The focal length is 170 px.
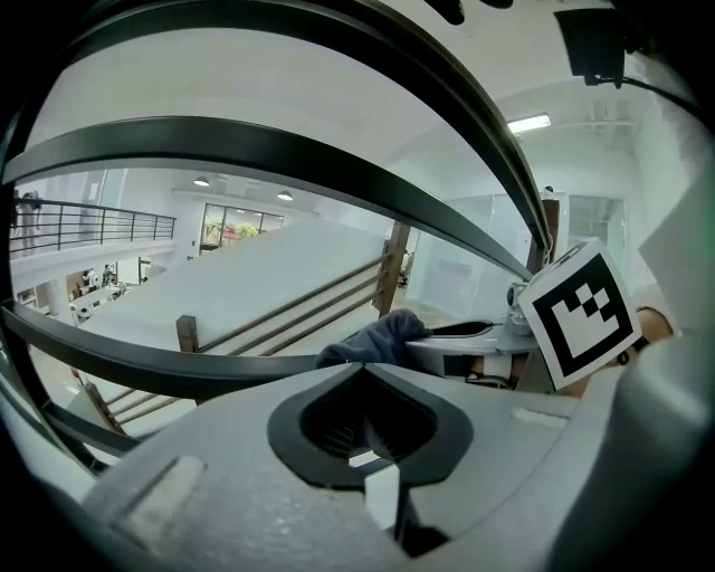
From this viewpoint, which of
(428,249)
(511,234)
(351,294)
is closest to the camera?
(351,294)

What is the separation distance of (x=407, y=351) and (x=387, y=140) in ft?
8.862

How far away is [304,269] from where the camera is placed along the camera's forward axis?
58.96 inches

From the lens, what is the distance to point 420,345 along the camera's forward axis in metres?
0.152

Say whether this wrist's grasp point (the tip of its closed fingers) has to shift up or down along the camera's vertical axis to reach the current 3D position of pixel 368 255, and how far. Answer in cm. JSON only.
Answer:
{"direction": "up", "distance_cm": 31.7}

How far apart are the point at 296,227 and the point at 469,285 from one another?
2.872 metres

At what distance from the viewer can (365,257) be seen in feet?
5.708

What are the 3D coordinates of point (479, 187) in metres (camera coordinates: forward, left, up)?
(2.535, -2.227, 1.748)

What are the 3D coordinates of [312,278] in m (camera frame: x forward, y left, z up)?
(1.543, 0.452, 0.016)

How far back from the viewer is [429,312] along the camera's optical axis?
2.827 m

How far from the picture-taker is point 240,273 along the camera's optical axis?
4.161 ft

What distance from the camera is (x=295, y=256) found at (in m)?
1.444

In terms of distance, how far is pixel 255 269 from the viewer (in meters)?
1.317

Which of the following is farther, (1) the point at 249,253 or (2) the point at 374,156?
(2) the point at 374,156

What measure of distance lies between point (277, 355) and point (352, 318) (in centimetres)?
86.2

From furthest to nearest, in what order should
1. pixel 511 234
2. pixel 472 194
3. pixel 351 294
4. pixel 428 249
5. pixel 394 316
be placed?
pixel 428 249 > pixel 472 194 > pixel 511 234 > pixel 351 294 > pixel 394 316

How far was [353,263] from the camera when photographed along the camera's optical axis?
1.692 metres

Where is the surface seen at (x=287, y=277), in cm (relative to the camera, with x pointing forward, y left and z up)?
(144.5, 65.5, 2.5)

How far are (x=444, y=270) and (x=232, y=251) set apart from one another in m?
3.426

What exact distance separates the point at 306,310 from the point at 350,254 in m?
0.694

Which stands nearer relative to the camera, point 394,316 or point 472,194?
point 394,316

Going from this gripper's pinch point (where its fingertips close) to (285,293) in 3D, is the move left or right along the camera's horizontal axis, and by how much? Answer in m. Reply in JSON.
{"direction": "left", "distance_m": 0.692}

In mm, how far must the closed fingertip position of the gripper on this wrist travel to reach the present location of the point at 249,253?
1528

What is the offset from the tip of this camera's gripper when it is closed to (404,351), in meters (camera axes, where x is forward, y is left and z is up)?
(0.057, -0.039, -0.022)

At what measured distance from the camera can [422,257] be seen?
3487mm

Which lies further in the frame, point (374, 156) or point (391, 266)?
point (374, 156)

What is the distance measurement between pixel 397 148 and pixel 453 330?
7.509 feet
